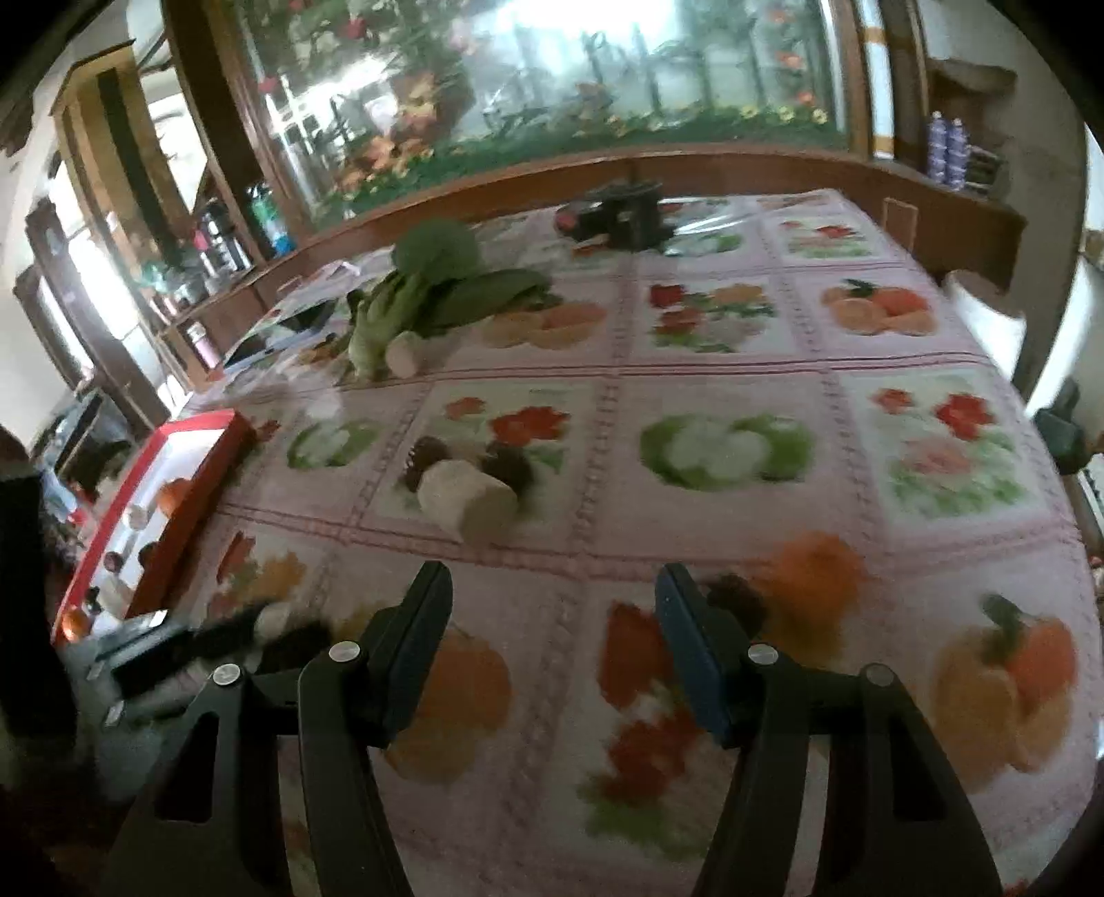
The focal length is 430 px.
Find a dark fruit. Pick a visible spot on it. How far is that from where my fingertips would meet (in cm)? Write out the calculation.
Where the fingertips would meet: at (552, 577), depth ~ 12.9 cm
Dark fruit: at (427, 450), depth ~ 20.1 cm
Forward = object depth - fingertip depth = 20.1 - 12.9 = 7.2 cm
Right of the fingertips ~ -6.0 cm
Down from the fingertips ~ -4.1 cm
Straight-line distance = sqrt(forward**2 + right**2 + down**2) = sqrt(7.2**2 + (-6.0)**2 + (-4.1)**2) = 10.2 cm
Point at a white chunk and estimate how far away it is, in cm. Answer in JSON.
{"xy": [473, 506], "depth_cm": 16.3}
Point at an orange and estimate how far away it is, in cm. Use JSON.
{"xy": [856, 316], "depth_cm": 21.0}
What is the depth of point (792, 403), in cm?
18.7
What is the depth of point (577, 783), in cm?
10.8
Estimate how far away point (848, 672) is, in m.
0.104
